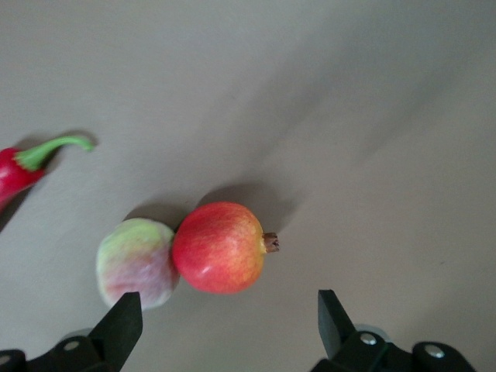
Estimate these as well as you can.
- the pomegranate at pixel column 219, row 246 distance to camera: 21.5cm
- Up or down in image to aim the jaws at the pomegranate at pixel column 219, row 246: up
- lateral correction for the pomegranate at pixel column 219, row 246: left
